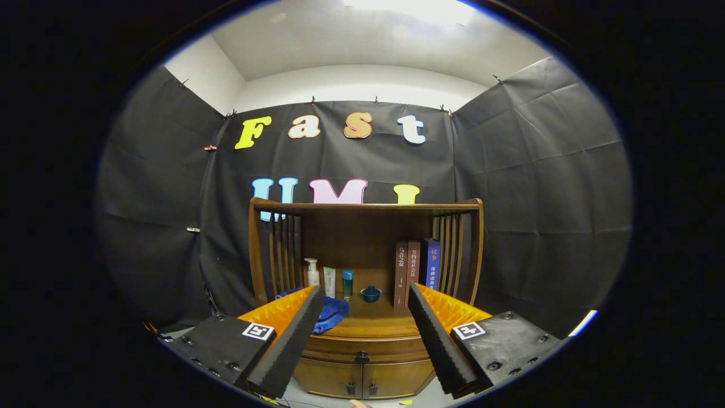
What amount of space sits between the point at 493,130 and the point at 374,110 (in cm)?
85.5

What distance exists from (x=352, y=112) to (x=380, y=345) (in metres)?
1.47

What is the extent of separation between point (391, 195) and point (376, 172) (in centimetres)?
18.2

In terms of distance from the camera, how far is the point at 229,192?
3.338 feet

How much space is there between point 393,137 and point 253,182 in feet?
3.26

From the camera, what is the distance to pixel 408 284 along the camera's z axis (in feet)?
1.73

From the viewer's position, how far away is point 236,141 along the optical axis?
1063mm

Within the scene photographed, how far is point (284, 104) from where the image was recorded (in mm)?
1178

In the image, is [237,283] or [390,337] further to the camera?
[237,283]

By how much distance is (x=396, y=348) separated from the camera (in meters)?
0.32

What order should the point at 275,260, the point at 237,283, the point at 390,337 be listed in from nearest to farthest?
1. the point at 390,337
2. the point at 275,260
3. the point at 237,283

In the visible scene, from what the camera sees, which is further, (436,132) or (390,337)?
(436,132)

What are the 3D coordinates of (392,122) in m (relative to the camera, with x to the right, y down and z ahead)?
(0.189, -0.728, 1.173)

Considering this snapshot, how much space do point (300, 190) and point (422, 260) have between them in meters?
0.84

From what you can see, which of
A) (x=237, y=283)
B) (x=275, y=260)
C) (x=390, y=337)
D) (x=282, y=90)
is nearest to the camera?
(x=390, y=337)

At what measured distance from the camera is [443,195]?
1.11 m

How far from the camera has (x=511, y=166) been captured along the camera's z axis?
2.362 ft

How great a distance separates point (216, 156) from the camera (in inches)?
40.06

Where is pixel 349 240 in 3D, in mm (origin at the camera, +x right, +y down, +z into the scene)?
(-65, 130, 717)

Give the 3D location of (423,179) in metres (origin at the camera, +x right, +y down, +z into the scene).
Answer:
(0.364, -0.234, 1.117)

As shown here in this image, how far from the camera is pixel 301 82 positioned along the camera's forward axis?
1.25m

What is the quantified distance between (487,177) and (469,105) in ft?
2.32

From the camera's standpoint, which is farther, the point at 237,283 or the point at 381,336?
the point at 237,283
